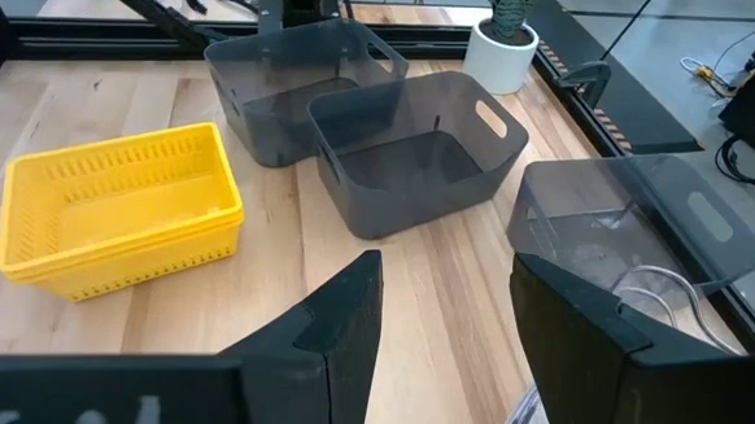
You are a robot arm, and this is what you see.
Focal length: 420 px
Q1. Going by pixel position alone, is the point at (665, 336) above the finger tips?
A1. No.

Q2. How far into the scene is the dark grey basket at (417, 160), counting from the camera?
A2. 50 cm.

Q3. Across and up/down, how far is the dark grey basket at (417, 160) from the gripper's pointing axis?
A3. 1 cm left and 8 cm down.

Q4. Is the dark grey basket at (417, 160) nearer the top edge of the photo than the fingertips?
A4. Yes.

